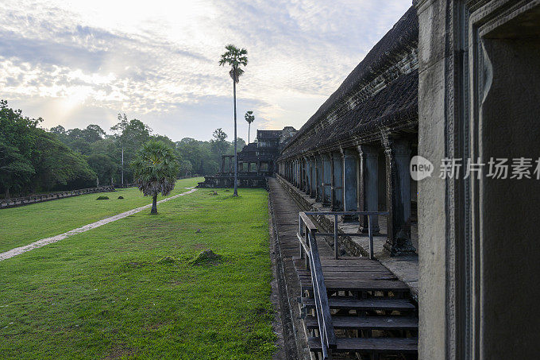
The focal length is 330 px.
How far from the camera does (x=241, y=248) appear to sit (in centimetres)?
1164

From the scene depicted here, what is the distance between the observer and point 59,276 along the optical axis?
9256 mm

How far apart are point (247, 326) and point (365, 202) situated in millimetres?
3555

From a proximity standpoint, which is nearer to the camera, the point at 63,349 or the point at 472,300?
the point at 472,300

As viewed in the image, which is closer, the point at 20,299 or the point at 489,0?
the point at 489,0

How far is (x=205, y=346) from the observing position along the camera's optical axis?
5.34 m

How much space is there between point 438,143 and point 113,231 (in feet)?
54.3

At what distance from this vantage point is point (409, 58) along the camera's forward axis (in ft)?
20.6

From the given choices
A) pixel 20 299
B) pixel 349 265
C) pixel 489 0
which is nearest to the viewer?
pixel 489 0

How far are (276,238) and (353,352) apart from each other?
7.14 meters

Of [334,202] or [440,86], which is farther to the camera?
[334,202]

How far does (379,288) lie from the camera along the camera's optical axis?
4.39 meters

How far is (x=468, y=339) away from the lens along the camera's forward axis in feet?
7.24

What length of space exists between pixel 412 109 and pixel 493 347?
10.0 ft

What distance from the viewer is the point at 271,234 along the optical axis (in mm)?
13810

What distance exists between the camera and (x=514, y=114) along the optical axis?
2031mm

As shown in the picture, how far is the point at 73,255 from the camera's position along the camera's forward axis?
37.7 feet

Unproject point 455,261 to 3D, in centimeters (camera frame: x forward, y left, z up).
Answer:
(225, -124, -54)

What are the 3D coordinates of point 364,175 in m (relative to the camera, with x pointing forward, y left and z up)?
(7.21, -2.04, 0.11)

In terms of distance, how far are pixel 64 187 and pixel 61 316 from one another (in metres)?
48.8

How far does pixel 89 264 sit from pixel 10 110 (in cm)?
3541

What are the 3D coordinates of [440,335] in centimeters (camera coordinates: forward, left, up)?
(239, -120, -109)

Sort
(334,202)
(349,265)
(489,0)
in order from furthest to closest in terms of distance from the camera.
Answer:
(334,202)
(349,265)
(489,0)
